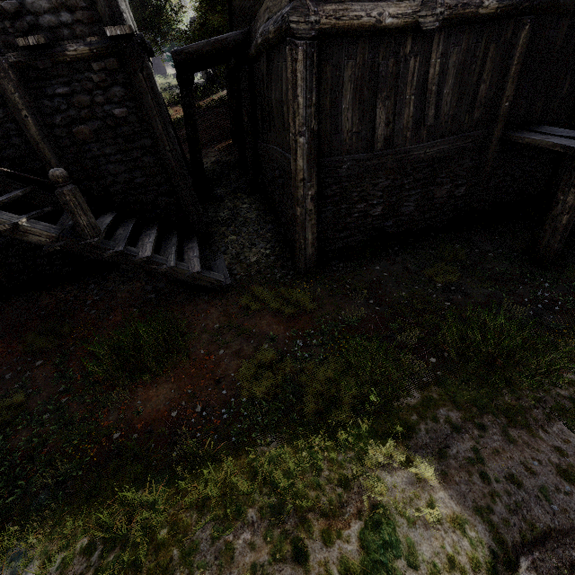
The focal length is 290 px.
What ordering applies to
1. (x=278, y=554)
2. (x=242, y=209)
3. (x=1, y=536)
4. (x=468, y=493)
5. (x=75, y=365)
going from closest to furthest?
(x=278, y=554), (x=468, y=493), (x=1, y=536), (x=75, y=365), (x=242, y=209)

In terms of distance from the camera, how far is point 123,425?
15.3ft

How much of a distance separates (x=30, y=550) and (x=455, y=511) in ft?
15.9

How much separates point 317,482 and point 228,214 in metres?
8.30

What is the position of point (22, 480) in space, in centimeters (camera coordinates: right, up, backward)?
(-381, -277, -414)

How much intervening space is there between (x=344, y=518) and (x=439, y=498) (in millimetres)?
1123

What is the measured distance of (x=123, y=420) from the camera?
4.73 m

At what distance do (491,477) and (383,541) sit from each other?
1507mm

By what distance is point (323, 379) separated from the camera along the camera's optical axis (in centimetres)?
457

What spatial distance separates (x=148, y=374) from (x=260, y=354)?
2109 millimetres

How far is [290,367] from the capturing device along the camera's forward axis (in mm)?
5000

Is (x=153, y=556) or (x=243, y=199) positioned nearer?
(x=153, y=556)

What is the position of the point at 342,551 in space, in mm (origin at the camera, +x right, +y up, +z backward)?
(585, -2791, -3043)

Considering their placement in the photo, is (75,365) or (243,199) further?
(243,199)

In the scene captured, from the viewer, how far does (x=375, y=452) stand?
374 centimetres

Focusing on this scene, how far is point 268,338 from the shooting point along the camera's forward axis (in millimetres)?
5875

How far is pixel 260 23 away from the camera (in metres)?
6.94

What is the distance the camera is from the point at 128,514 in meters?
3.56

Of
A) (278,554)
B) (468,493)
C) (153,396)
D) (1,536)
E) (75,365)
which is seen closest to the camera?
(278,554)

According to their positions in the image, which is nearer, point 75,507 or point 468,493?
point 468,493

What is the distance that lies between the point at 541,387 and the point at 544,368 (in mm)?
499

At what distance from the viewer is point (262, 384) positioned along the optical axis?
4.76 meters

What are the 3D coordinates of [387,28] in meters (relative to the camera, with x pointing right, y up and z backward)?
(1.87, 4.84, -5.36)
